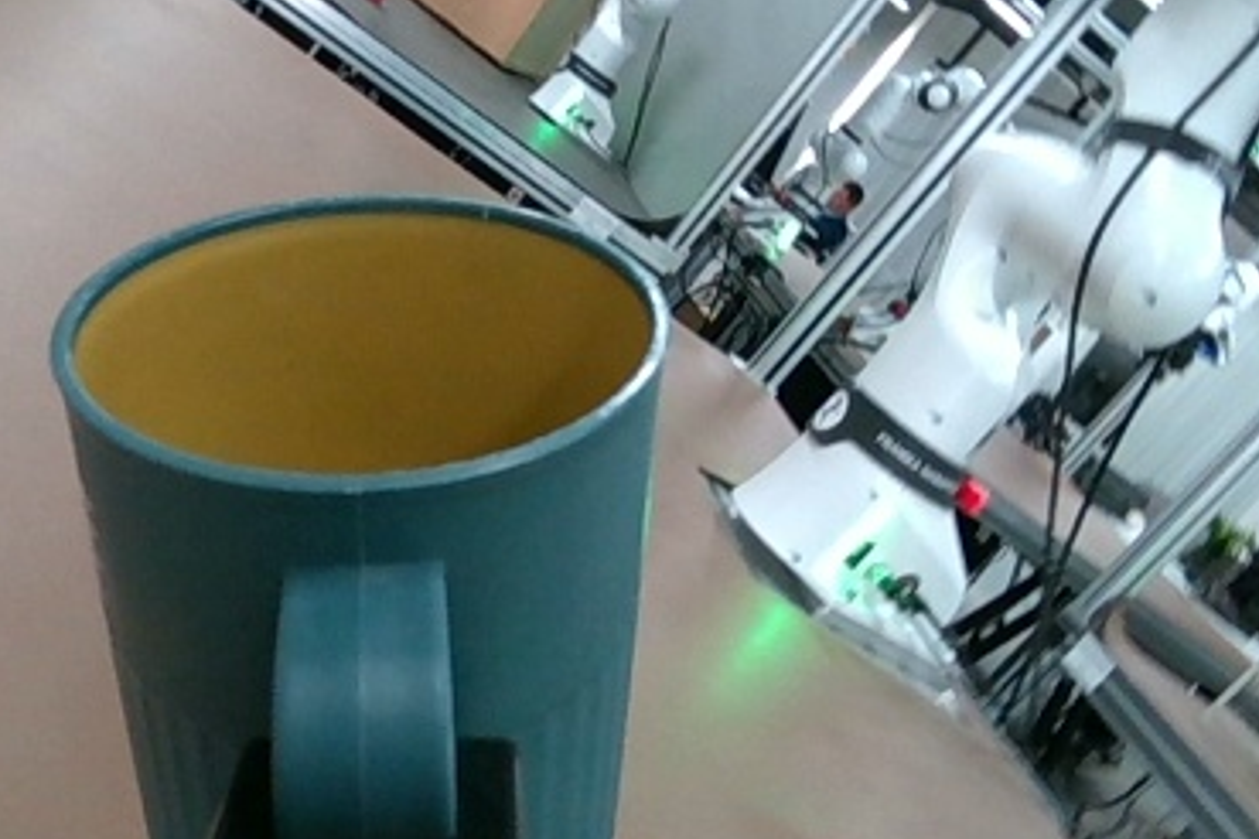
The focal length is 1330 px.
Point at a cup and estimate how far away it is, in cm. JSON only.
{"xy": [359, 417], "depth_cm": 21.1}
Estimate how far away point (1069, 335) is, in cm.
100.1
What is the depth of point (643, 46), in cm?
284.0
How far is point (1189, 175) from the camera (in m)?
0.915
